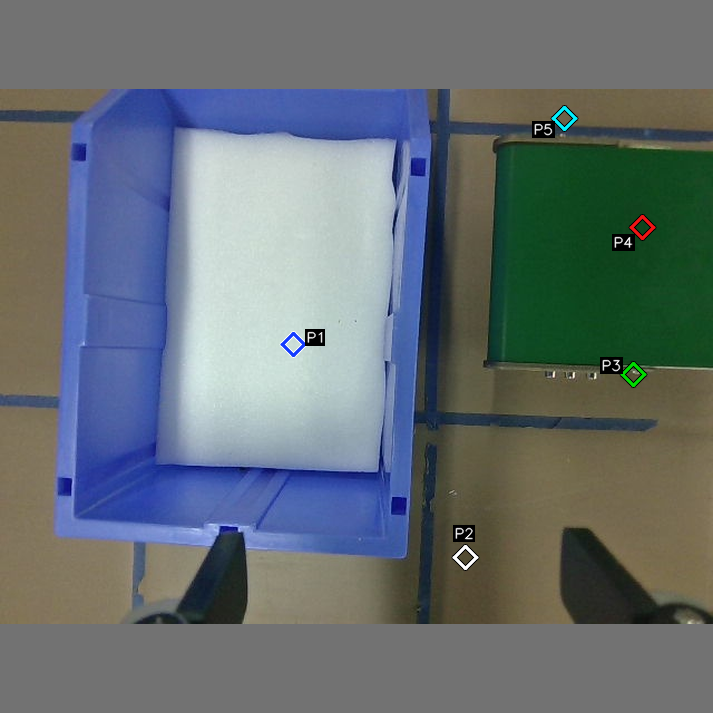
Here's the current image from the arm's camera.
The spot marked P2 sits 42.1 centimeters from the camera.
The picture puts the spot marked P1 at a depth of 38.8 centimeters.
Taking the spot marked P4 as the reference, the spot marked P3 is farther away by 7.1 centimeters.
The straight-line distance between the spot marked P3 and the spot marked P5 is 21.3 centimeters.
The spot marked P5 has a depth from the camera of 41.3 centimeters.
